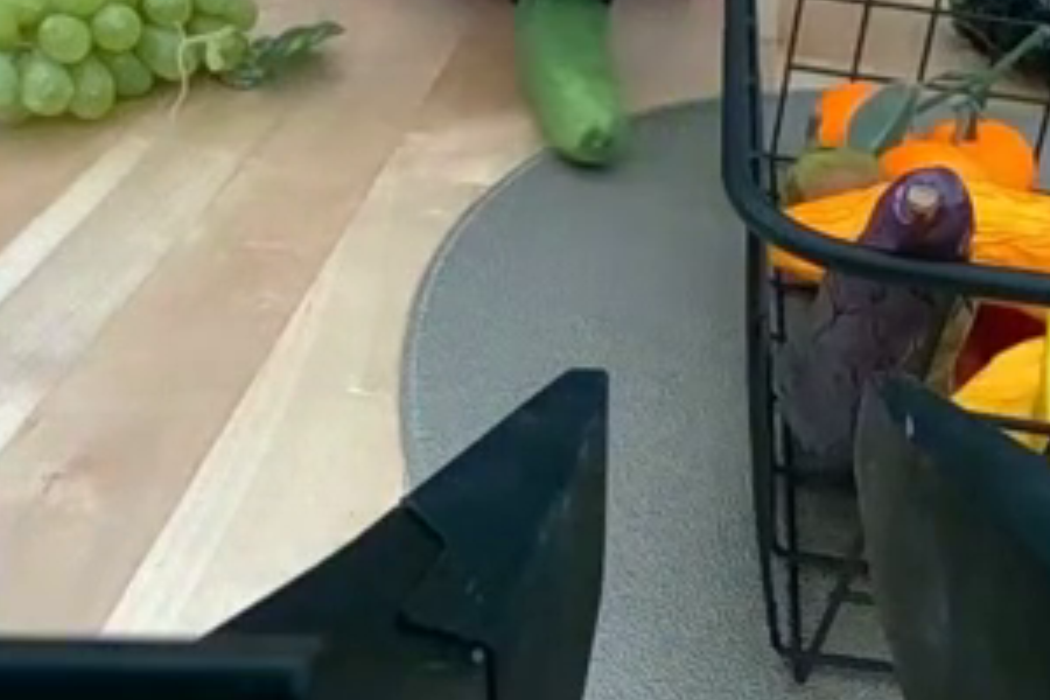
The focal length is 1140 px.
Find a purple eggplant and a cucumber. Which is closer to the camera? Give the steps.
Purple eggplant: at (862, 351), depth ≈ 26.0 cm
Cucumber: at (568, 78), depth ≈ 43.6 cm
Depths: 26.0 < 43.6
Answer: purple eggplant
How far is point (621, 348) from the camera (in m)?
0.35
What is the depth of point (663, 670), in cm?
25.5
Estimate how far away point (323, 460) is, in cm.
30.1
